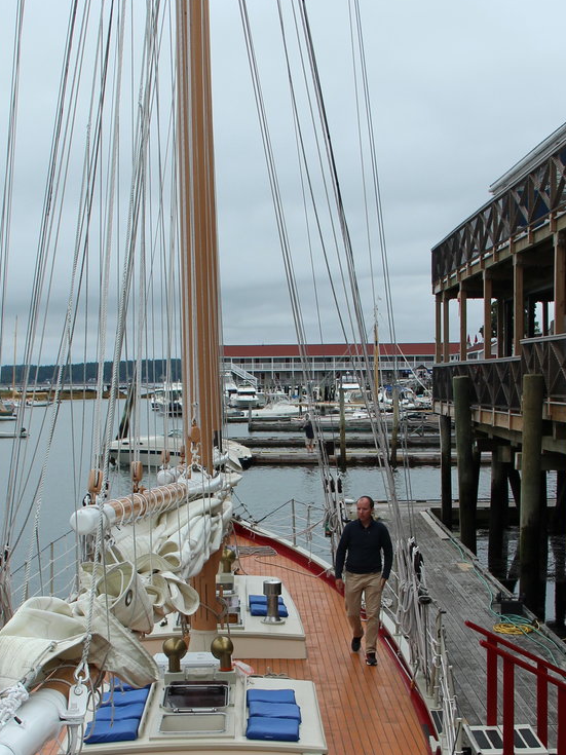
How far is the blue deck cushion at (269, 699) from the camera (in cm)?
823.4
